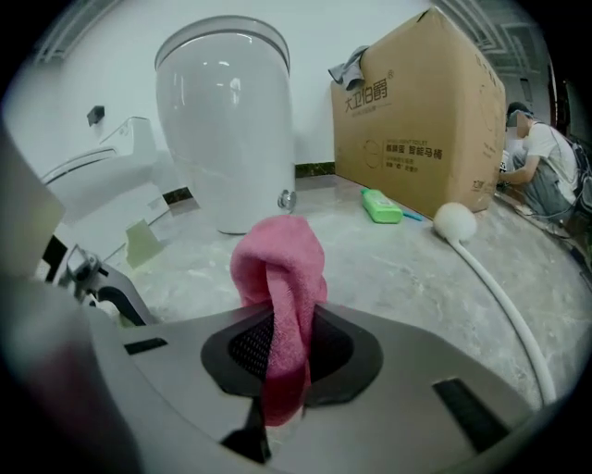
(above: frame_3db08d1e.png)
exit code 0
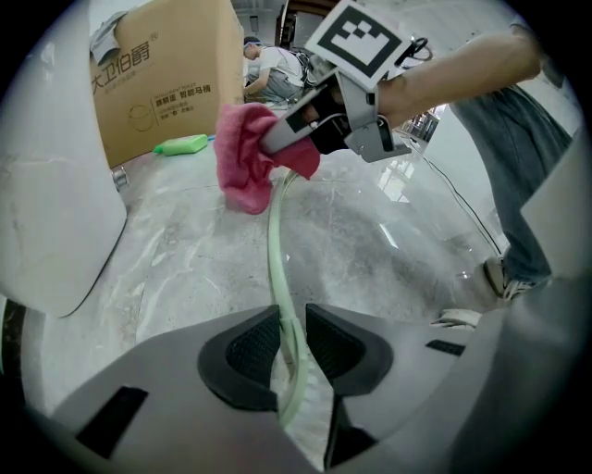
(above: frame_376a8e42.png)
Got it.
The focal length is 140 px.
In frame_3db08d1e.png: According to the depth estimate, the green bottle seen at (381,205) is 32.9 cm from the camera.
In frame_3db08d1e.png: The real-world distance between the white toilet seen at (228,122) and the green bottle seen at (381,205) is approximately 38.9 cm.
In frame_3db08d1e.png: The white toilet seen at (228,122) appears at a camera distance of 18.8 cm.
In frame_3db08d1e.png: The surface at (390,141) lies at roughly 39.0 cm from the camera.
